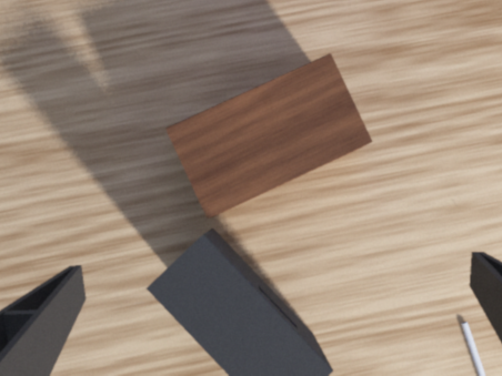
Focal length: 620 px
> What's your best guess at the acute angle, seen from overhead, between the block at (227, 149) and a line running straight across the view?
25°
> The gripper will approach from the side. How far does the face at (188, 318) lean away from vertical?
90°
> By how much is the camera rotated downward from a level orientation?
88°
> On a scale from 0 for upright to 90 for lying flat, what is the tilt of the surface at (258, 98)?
90°
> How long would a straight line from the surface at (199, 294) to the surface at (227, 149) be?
7.7 centimeters
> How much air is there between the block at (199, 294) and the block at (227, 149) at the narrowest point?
0.6 centimeters
